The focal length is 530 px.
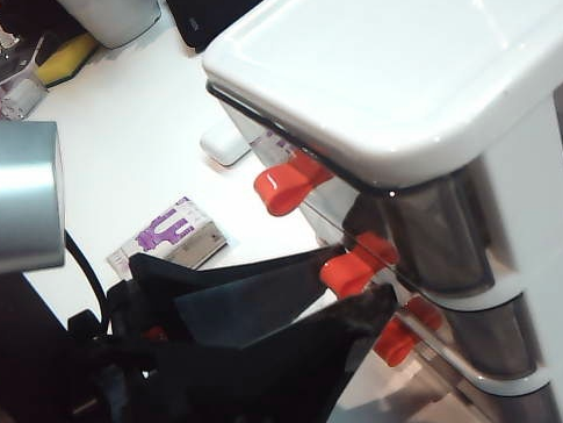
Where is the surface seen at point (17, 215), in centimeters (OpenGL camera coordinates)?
(-5.9, -0.1, -12.1)

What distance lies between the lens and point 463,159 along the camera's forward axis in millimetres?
111

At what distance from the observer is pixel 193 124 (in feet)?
1.86

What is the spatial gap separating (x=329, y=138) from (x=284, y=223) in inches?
9.73

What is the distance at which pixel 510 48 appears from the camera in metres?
0.12

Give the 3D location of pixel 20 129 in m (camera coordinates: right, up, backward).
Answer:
(-0.066, 0.021, -0.139)

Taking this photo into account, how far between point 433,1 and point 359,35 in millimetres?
23

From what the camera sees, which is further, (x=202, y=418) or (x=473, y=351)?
(x=473, y=351)

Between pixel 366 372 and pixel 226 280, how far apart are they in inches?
3.97

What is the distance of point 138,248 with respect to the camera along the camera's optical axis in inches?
14.84

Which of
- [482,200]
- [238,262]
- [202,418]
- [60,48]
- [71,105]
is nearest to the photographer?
[482,200]

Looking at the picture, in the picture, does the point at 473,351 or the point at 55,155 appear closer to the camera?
the point at 55,155

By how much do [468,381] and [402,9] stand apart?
127mm

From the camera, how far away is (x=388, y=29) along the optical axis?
0.15 metres

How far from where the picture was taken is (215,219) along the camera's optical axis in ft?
1.39

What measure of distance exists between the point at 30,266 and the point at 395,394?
18.1 cm

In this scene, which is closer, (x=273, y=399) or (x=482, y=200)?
(x=482, y=200)

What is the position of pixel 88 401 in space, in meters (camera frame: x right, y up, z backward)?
(-0.055, -0.055, -0.153)

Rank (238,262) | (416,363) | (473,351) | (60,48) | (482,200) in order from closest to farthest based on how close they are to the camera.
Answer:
(482,200) < (473,351) < (416,363) < (238,262) < (60,48)

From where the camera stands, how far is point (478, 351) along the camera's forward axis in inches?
6.38

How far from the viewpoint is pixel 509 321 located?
0.482 feet

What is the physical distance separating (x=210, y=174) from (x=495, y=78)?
0.38 m

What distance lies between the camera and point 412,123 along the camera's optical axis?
11.5 cm
